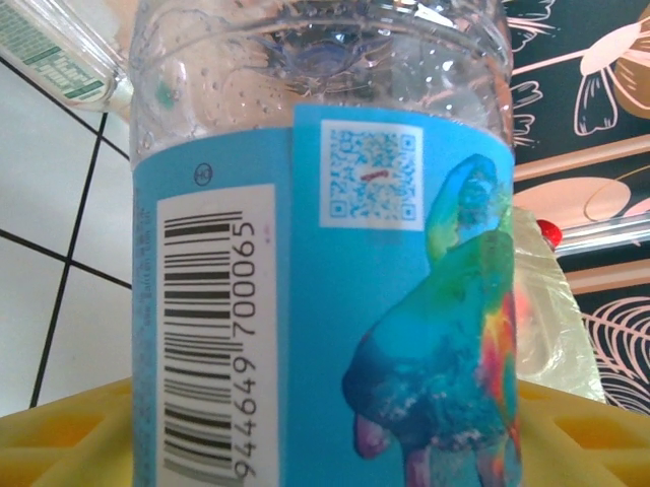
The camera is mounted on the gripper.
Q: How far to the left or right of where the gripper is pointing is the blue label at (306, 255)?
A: left: 0.3 centimeters
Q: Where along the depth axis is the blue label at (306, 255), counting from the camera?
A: around 5.3 centimeters
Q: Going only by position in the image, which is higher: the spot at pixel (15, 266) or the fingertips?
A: the spot at pixel (15, 266)
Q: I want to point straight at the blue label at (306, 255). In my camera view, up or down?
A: up
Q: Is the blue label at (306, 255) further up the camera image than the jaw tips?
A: yes
